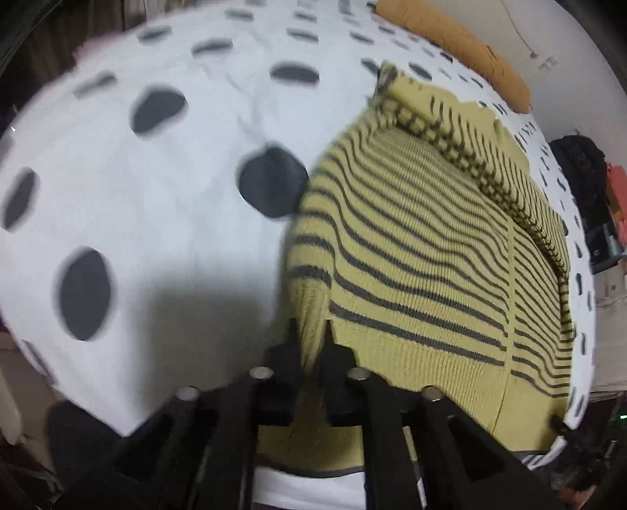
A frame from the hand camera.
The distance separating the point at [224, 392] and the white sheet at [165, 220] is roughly 10.8 centimeters.
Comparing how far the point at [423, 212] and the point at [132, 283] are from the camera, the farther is the point at [423, 212].
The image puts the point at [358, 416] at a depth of 6.2 centimeters.
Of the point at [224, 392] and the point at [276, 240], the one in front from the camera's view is the point at [224, 392].
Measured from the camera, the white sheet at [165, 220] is 12.5 centimeters away.
